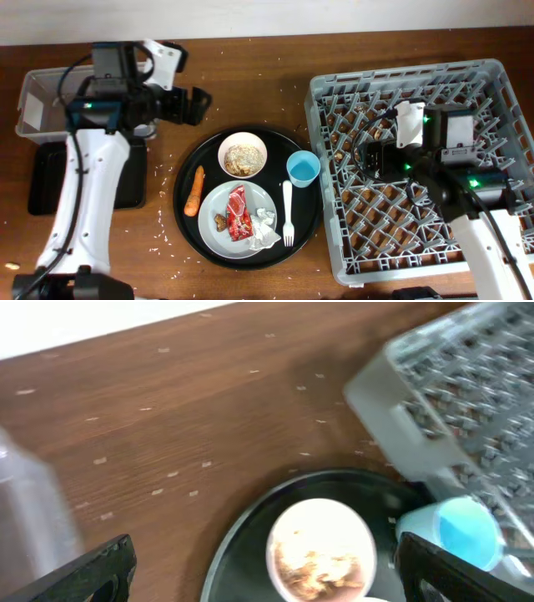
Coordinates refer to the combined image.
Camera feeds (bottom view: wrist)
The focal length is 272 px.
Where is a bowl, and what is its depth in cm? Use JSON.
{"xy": [321, 553], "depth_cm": 31.6}
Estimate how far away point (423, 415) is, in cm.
33.1
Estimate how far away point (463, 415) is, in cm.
43.5
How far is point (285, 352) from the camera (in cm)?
43.0
